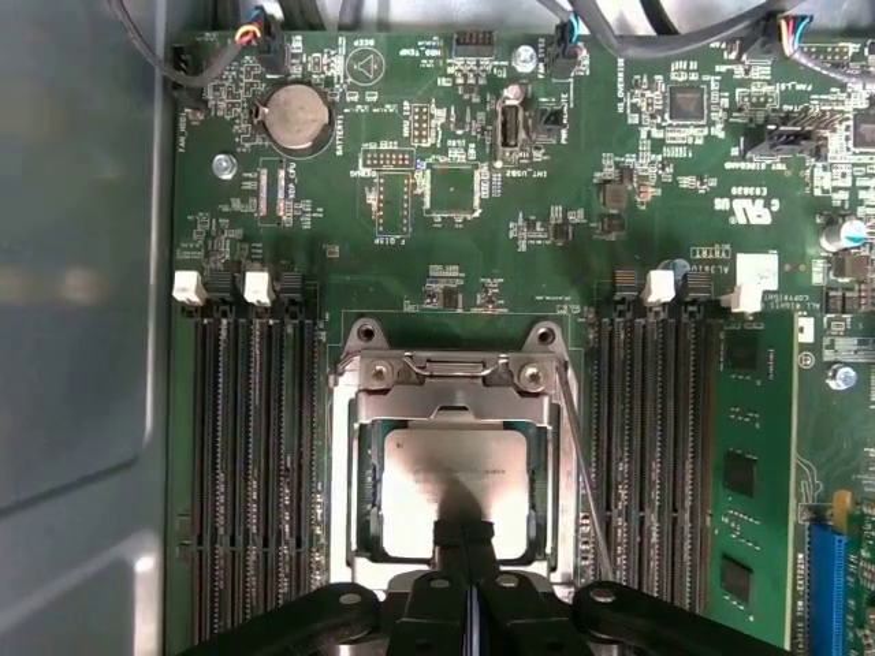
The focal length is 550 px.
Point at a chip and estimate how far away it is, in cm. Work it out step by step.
Pixel: (685, 99)
Endpoints: (687, 86), (687, 122)
Size in the image = 122 - 86 = 36 px
Actual size ≈ 1.1 cm
Distance from the camera = focal length · actual size / size in the image = 550 · 1.1 / 36 = 16.8 cm
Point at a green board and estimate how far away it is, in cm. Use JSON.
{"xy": [405, 228], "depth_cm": 17.1}
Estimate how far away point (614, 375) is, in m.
0.167
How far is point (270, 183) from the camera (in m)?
0.171
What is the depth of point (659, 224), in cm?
17.0
